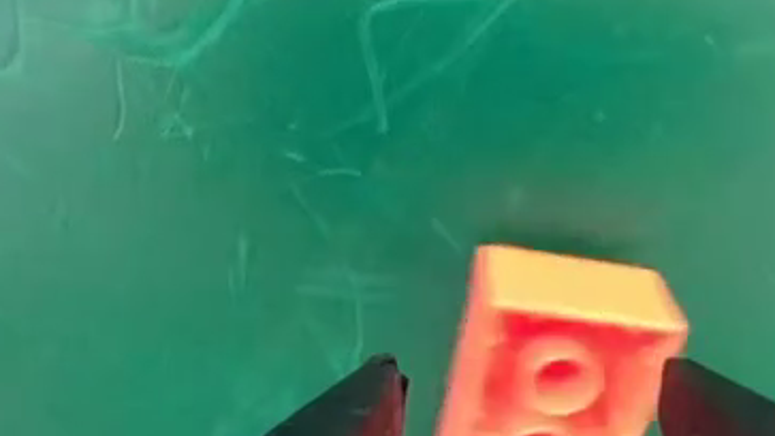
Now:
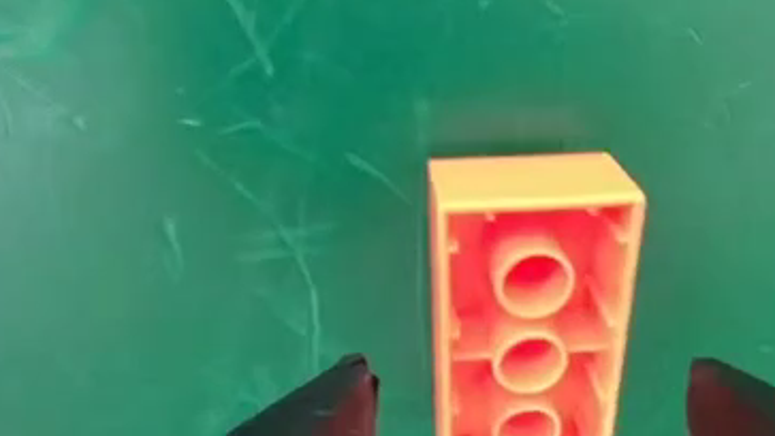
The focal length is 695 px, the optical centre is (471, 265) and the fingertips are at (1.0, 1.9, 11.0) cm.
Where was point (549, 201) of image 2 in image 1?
[594, 316]
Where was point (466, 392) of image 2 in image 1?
out of view
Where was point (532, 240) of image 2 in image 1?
[569, 345]
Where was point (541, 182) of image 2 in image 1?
[592, 295]
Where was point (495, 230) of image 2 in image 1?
[537, 330]
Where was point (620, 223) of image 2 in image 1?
[653, 348]
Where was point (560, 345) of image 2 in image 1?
out of view
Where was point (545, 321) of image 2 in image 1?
[561, 419]
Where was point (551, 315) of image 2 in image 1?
[568, 415]
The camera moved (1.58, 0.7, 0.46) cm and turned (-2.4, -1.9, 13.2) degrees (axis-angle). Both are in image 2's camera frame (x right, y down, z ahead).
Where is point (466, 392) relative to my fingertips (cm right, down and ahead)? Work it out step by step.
Same point in image 1: out of view, so can't triangulate
Depth ~ 11.6 cm
Right of the camera = (x - centre x) * depth / focal length = (466 - 471) * 11.6 / 695 = -0.1 cm
Down from the camera = (y - centre y) * depth / focal length = (392 - 265) * 11.6 / 695 = 2.1 cm
Offset = (right, down, depth) - fingertips = (-0.1, 2.1, 11.6) - (1.0, 1.9, 11.0) = (-1.1, 0.2, 0.6) cm
Between the fingers? maybe
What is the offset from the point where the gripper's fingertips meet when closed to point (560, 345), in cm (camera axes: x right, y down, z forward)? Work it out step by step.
Same point in image 1: out of view, so can't triangulate
Depth ~ 10.9 cm
Right of the camera = (x - centre x) * depth / focal length = (560 - 471) * 10.9 / 695 = 1.4 cm
Down from the camera = (y - centre y) * depth / focal length = (345 - 265) * 10.9 / 695 = 1.3 cm
Offset = (right, down, depth) - fingertips = (1.4, 1.3, 10.9) - (1.0, 1.9, 11.0) = (0.4, -0.6, -0.1) cm
Between the fingers? yes
